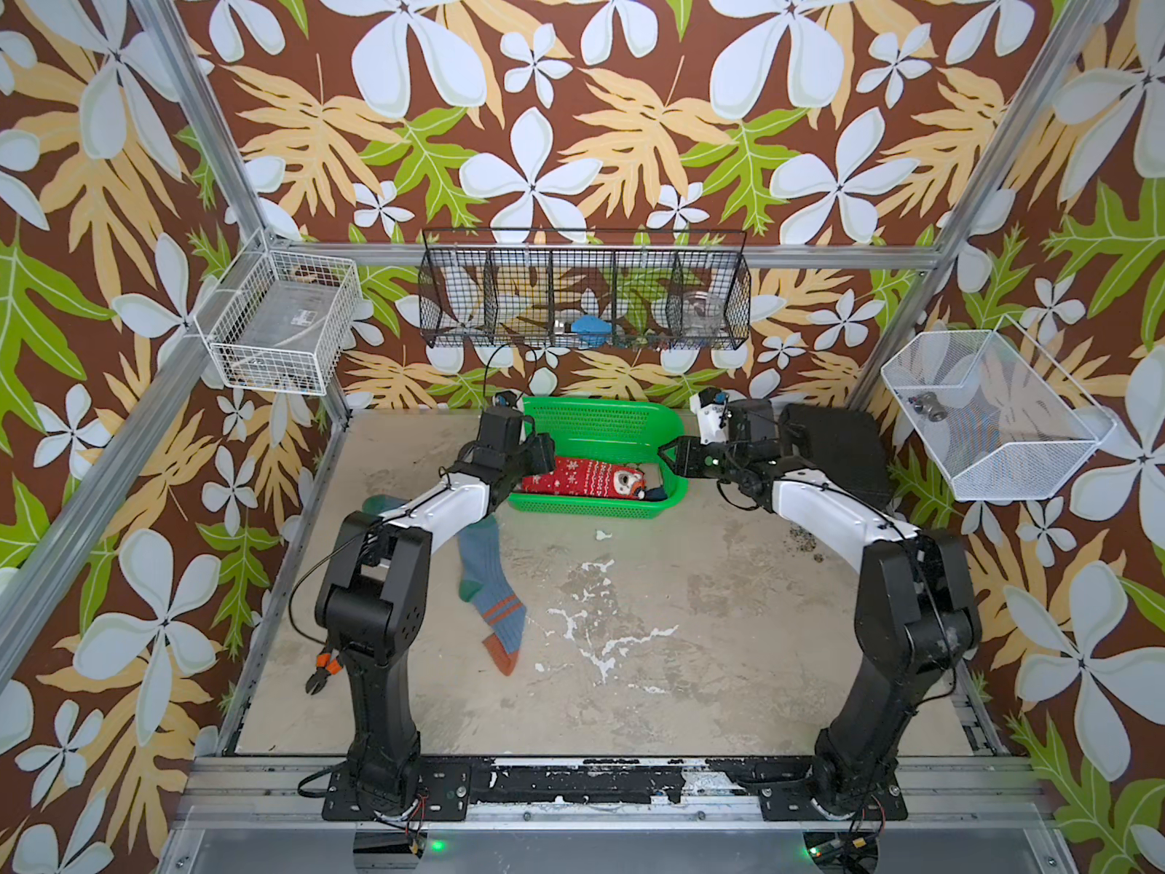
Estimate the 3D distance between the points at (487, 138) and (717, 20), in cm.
34.9
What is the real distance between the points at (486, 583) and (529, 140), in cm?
72.3
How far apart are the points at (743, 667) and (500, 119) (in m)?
0.933
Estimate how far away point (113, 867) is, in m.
0.629
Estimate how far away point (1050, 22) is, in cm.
71.4
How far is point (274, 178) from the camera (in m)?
0.861
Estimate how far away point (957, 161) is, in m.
0.846
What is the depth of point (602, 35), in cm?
71.3
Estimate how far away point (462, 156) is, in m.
0.830
